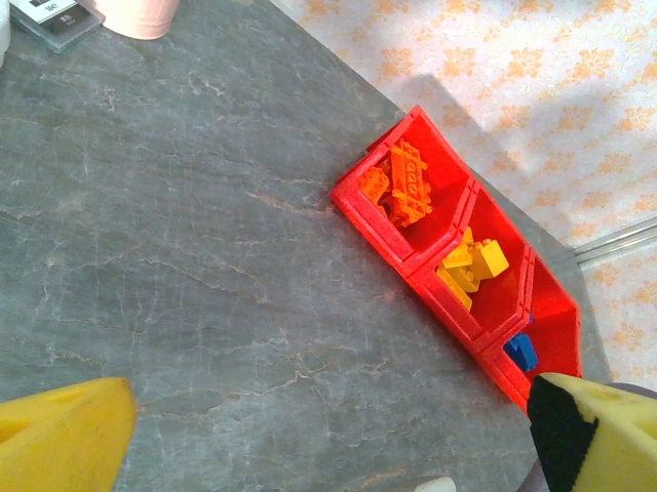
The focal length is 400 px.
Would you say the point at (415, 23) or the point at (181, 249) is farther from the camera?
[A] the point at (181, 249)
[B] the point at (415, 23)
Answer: B
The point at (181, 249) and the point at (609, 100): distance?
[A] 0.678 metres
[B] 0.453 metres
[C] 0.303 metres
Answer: A
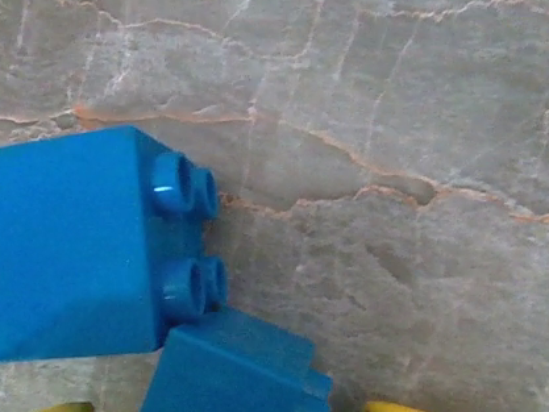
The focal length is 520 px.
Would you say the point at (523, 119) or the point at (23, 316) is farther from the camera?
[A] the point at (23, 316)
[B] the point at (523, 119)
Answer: B
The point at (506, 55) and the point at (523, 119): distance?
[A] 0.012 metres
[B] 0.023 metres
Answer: A
